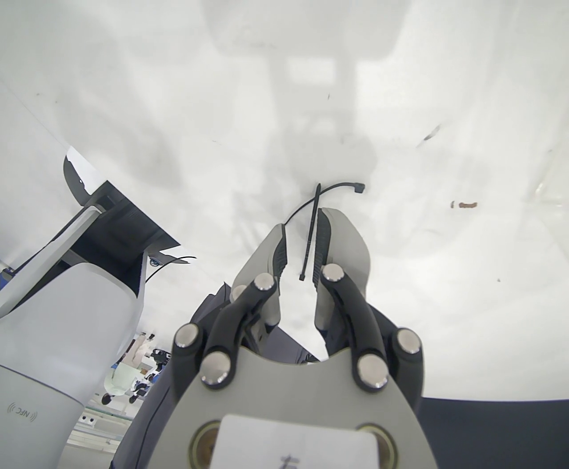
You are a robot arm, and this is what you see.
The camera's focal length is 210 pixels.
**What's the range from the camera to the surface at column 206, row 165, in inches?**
Somewhere near 4.8 inches.

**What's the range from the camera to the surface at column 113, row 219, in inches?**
Somewhere near 25.9 inches.

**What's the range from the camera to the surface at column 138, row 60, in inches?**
Somewhere near 3.4 inches.

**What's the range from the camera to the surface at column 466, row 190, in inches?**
Somewhere near 4.0 inches.

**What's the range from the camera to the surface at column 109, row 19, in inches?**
Somewhere near 3.0 inches.

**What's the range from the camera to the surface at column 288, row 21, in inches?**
Somewhere near 2.8 inches.

